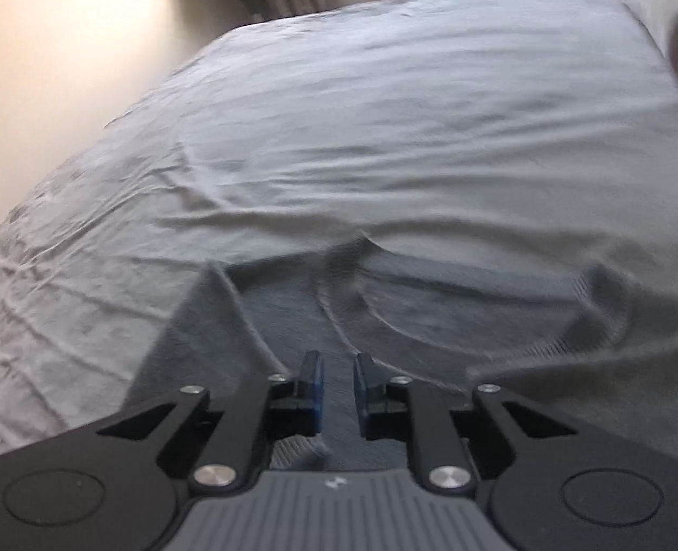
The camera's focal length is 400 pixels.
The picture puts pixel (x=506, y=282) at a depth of 21.5 cm.
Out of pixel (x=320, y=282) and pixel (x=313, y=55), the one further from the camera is pixel (x=313, y=55).
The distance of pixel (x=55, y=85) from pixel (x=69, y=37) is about 24.0 cm.
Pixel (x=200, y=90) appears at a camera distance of 82.1 cm.
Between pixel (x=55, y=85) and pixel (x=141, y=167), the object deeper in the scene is pixel (x=55, y=85).
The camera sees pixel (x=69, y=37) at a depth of 121.4 cm.
